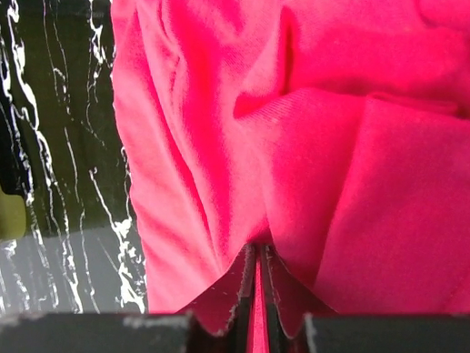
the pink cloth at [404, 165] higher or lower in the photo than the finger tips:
Higher.
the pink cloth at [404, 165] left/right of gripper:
Right.
